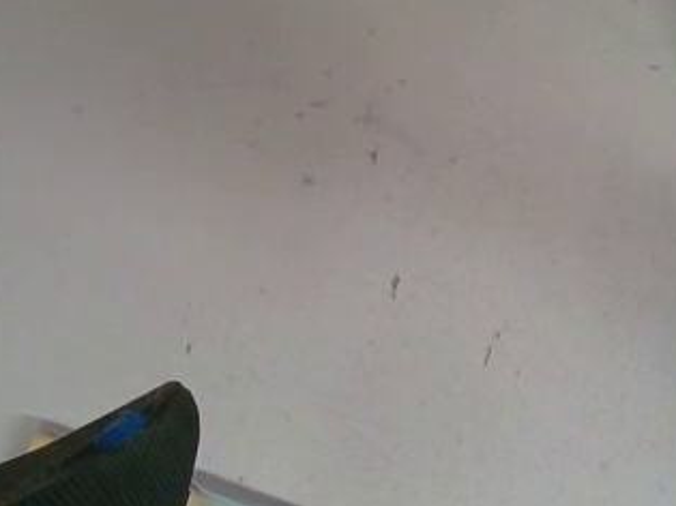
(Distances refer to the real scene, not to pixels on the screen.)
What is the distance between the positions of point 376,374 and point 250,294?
0.221 ft

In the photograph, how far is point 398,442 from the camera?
384 mm

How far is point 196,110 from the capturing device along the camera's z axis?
15.62 inches

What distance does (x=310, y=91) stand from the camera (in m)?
0.409

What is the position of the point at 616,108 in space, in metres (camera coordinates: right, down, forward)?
(0.150, -0.079, 0.443)

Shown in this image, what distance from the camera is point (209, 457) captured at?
36.7cm

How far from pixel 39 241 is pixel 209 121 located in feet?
0.292

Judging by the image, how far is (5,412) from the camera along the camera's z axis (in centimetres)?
35.6

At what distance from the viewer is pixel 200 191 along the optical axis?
39.0 cm

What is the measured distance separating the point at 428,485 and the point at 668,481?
0.130m

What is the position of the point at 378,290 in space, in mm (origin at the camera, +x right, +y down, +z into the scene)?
(20, 18, 397)

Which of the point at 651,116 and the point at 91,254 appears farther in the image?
the point at 651,116

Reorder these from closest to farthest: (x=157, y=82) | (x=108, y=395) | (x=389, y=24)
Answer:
1. (x=108, y=395)
2. (x=157, y=82)
3. (x=389, y=24)

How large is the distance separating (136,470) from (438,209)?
30.0 cm

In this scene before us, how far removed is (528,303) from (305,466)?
134 mm

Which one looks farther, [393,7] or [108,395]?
[393,7]

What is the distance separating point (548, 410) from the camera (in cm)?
40.2

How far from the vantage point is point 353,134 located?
410 millimetres

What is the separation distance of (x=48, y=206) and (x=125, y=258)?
0.122 ft

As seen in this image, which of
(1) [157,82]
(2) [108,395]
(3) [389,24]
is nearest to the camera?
(2) [108,395]

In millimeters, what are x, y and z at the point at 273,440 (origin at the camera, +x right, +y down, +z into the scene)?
(-27, 82, 374)

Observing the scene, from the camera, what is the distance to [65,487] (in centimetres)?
10.4
